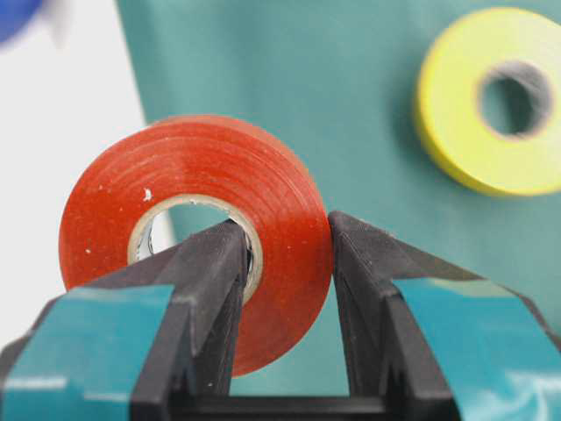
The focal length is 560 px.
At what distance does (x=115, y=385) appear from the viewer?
0.229 ft

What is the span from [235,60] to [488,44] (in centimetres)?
10.8

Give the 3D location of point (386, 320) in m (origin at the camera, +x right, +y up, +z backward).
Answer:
(0.018, -0.018, -0.089)

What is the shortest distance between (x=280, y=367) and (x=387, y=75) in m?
0.135

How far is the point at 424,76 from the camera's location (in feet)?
0.748

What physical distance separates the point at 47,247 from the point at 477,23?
20.6 cm

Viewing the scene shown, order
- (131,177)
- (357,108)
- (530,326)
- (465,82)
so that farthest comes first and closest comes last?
(357,108)
(465,82)
(131,177)
(530,326)

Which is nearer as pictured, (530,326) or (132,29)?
(530,326)

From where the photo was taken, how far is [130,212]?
5.31 inches

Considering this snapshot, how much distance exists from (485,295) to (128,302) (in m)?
0.055

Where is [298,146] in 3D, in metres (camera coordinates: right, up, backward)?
(0.012, 0.027, -0.246)

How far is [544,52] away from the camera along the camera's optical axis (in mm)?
225

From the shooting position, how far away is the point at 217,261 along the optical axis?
0.112 metres

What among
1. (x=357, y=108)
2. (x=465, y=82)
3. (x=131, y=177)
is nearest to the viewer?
(x=131, y=177)

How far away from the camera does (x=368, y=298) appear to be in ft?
0.329

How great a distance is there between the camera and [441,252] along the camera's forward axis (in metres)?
0.239

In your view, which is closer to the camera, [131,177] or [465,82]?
[131,177]

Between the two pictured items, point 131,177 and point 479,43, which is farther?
point 479,43

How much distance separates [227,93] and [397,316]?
0.181 metres

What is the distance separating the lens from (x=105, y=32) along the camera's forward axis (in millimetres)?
253

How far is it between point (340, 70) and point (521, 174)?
8.8 cm

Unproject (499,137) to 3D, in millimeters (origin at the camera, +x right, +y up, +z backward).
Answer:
(91, 28, -224)

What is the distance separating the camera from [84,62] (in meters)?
0.252
